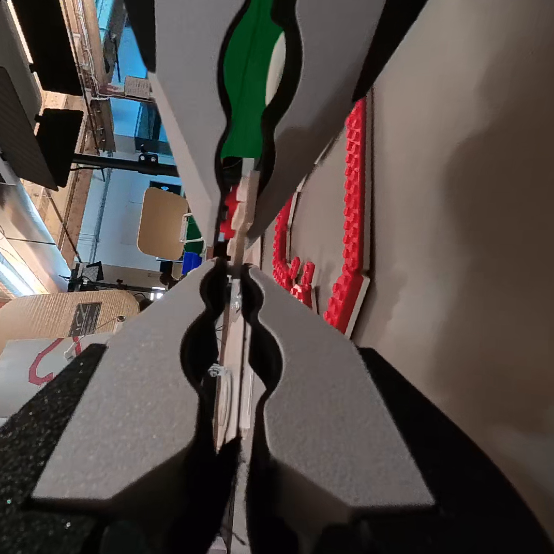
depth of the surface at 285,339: 97 millimeters
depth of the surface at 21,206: 3880 millimeters
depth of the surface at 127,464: 64 millimeters
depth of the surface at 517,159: 131 millimeters
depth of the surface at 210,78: 125 millimeters
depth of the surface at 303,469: 67 millimeters
